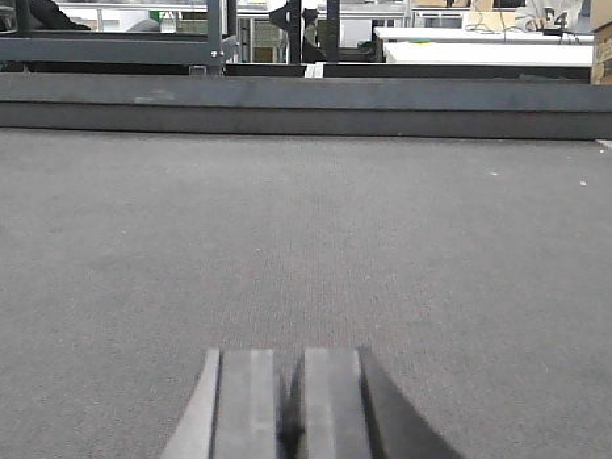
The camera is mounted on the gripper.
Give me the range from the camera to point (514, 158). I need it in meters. About 0.862 meters
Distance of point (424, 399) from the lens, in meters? About 0.380 meters
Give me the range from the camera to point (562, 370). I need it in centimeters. About 40.7 centimeters
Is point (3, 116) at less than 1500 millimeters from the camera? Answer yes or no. Yes
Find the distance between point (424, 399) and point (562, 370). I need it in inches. About 3.7 inches
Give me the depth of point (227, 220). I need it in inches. About 25.1 inches
